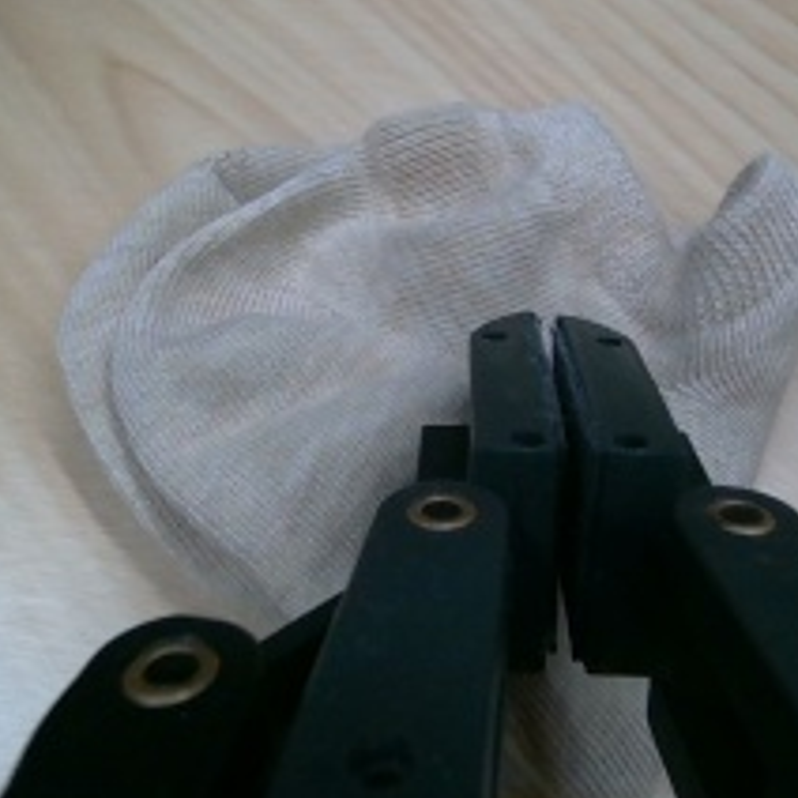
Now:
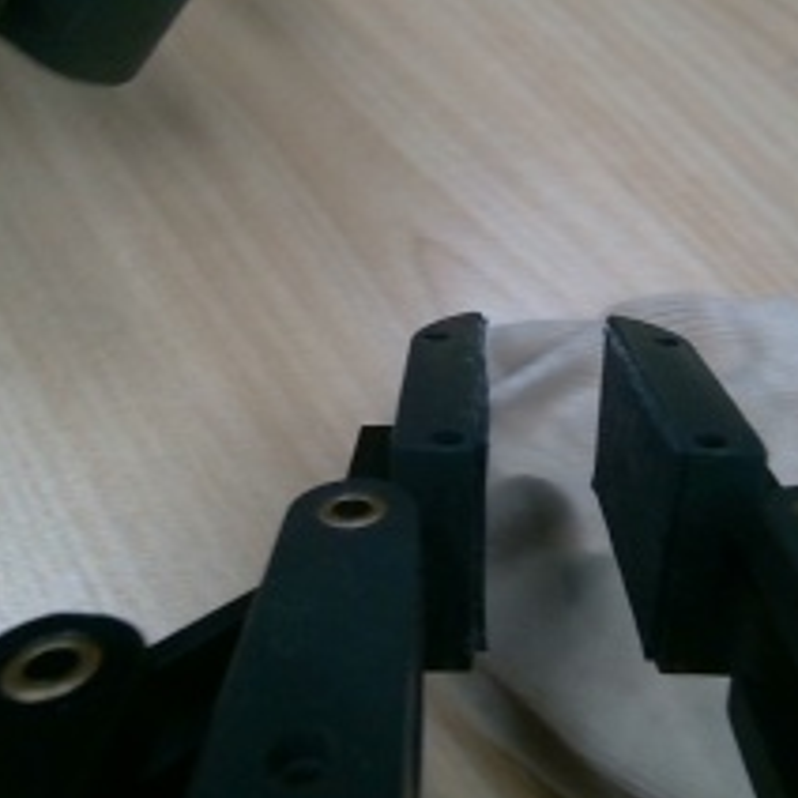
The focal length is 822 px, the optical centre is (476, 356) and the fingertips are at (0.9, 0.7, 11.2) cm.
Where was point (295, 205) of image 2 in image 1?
out of view
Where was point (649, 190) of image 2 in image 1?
out of view
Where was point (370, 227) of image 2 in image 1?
[57, 53]
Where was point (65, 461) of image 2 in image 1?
out of view
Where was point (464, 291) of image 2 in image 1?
[161, 114]
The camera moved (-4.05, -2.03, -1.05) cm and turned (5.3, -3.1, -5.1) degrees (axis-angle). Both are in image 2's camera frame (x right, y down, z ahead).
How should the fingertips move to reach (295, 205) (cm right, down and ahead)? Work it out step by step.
In image 1: out of view, so can't triangulate
Estimated depth ≈ 16.3 cm
Right of the camera = (x − centre x) × depth ÷ focal length = (295 − 476) × 16.3 ÷ 822 = -3.6 cm
Down from the camera = (y − centre y) × depth ÷ focal length = (205 − 356) × 16.3 ÷ 822 = -3.0 cm
Offset = (right, down, depth) − fingertips = (-3.6, -3.0, 16.3) − (0.9, 0.7, 11.2) = (-4.5, -3.7, 5.1) cm
Between the fingers? no
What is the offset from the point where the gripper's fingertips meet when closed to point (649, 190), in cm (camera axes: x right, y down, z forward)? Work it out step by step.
In image 1: out of view, so can't triangulate
Estimated depth ≈ 17.4 cm
Right of the camera = (x − centre x) × depth ÷ focal length = (649 − 476) × 17.4 ÷ 822 = 3.7 cm
Down from the camera = (y − centre y) × depth ÷ focal length = (190 − 356) × 17.4 ÷ 822 = -3.5 cm
Offset = (right, down, depth) − fingertips = (3.7, -3.5, 17.4) − (0.9, 0.7, 11.2) = (2.8, -4.2, 6.2) cm
Between the fingers? no
